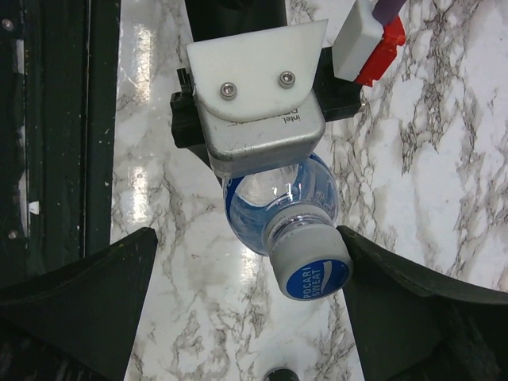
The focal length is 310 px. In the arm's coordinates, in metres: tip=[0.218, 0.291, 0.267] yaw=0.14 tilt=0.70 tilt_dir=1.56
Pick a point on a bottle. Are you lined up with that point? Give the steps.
Bottle: pixel (288, 212)
Spot straight below the gripper: (226, 171)
Offset right in the picture: about 0.019 m
Offset up in the picture: about 0.012 m (measured parallel to the ground, though from here the point appears below the landing spot)
Picture right, in the arm's axes = (cos(yaw), sin(yaw)) = (cos(0.14), sin(0.14)) = (0.990, 0.140)
Picture up, in the arm's axes = (-sin(yaw), cos(yaw)) = (-0.140, 0.990)
Move = offset right * picture right + offset up * picture up = 0.019 * (0.990, 0.140) + 0.012 * (-0.140, 0.990) = (0.017, 0.015) m
New position = tip + move = (0.218, 0.291) + (0.017, 0.015) = (0.235, 0.306) m
Distance to move = sqrt(0.017^2 + 0.015^2) = 0.023 m
Lined up (within 0.02 m)? 0.023 >= 0.02, so no
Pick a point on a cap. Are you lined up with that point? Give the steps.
Cap: pixel (311, 261)
Spot straight below the gripper: (226, 171)
Offset right in the picture: about 0.022 m
Offset up in the picture: about 0.000 m
Picture right, in the arm's axes = (cos(yaw), sin(yaw)) = (cos(0.14), sin(0.14)) = (0.990, 0.140)
Picture up, in the arm's axes = (-sin(yaw), cos(yaw)) = (-0.140, 0.990)
Move = offset right * picture right + offset up * picture up = 0.022 * (0.990, 0.140) + 0.000 * (-0.140, 0.990) = (0.022, 0.003) m
New position = tip + move = (0.218, 0.291) + (0.022, 0.003) = (0.240, 0.294) m
Distance to move = sqrt(0.022^2 + 0.003^2) = 0.022 m
Lined up (within 0.02 m)? 0.022 >= 0.02, so no
